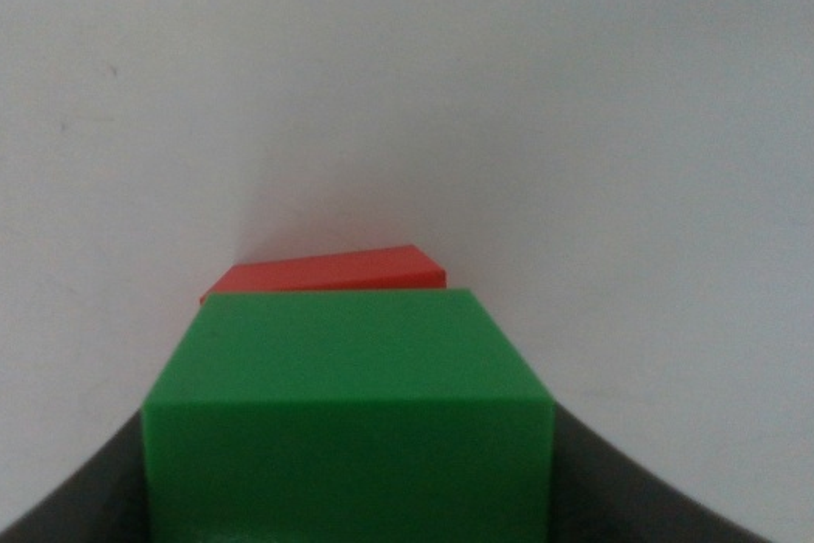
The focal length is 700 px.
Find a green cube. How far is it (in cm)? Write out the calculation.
Position in the image: (348, 408)
Edge pixels: (143, 416), (552, 416)
Size in pixels = 552 - 143 = 409 px
Physical size ~ 5.3 cm
Depth = focal length * physical size / size in pixels = 700 * 5.3 / 409 = 9.1 cm
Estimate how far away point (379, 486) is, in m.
0.089
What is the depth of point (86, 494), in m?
0.086
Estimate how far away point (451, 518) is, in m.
0.091
